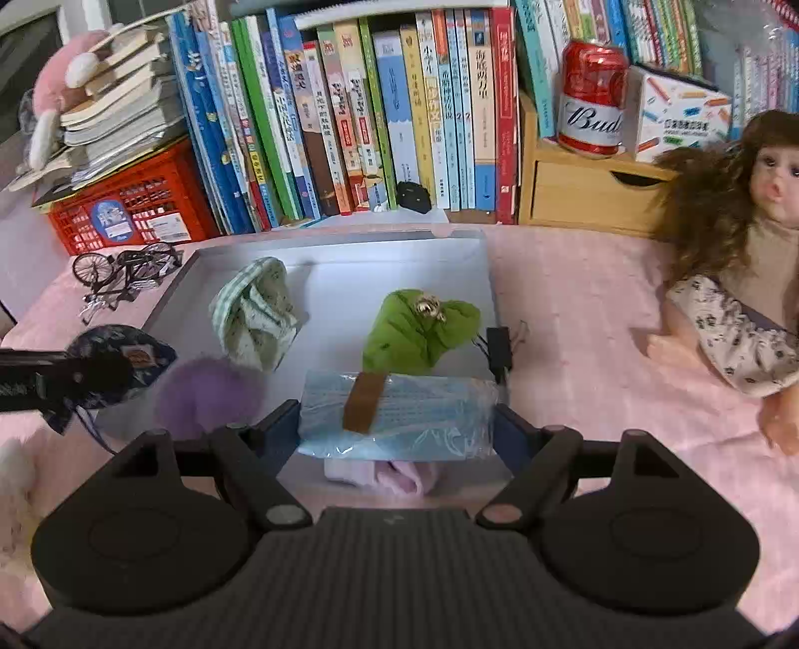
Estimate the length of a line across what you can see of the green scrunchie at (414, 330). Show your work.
Actual size: about 4.6 cm
Edge pixels: (373, 325), (456, 347)
Size in pixels = sqrt((456 - 373)^2 + (347 - 325)^2) = 86 px
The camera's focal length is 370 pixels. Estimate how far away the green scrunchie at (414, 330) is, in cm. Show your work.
Depth = focal length * actual size / size in pixels = 370 * 4.6 / 86 = 19.8 cm
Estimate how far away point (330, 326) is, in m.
0.300
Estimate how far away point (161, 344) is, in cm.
18.4
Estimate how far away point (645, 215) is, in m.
0.324
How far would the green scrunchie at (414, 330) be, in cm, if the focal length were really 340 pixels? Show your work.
Depth = focal length * actual size / size in pixels = 340 * 4.6 / 86 = 18.2 cm
